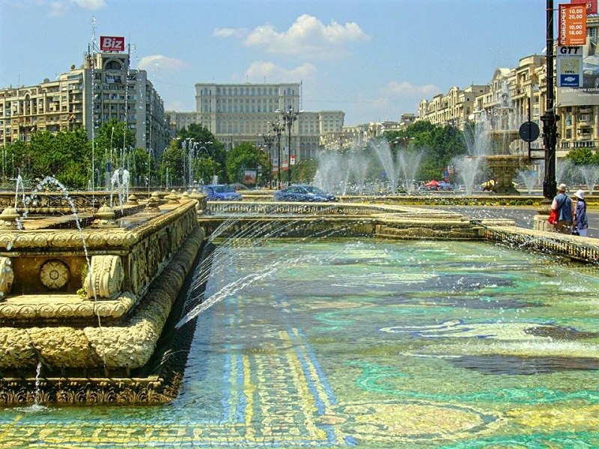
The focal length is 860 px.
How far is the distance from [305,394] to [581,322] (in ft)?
16.0

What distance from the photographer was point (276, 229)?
2683 cm

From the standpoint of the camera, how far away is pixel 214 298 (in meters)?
13.5

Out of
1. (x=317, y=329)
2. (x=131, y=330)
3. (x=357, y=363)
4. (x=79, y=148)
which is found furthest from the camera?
(x=79, y=148)

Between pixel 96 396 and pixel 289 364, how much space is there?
2.28 metres

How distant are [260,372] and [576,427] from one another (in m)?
3.01

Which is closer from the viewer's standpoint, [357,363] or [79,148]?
[357,363]

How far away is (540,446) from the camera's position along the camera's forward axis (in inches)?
239

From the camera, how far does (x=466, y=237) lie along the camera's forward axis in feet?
81.3

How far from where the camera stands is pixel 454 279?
50.7 feet

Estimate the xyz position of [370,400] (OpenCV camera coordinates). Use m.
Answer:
(0.59, 1.46, 7.17)

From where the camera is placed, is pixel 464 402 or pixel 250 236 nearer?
pixel 464 402

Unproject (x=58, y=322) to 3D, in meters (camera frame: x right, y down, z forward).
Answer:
(-1.94, 0.79, 6.95)

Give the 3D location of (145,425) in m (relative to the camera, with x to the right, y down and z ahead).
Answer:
(-1.15, 1.50, 6.46)

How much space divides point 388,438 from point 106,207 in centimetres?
385

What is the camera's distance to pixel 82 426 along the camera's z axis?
6.40 m

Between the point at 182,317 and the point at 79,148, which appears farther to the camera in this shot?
the point at 79,148

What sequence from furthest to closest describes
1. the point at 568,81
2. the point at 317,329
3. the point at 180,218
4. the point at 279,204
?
the point at 279,204 > the point at 568,81 > the point at 180,218 > the point at 317,329

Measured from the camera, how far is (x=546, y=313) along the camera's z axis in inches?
456

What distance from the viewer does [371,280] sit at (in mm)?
15398

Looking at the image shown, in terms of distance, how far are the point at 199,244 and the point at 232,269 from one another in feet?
8.80

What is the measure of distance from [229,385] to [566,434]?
292 cm

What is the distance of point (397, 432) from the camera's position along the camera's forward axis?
633 centimetres
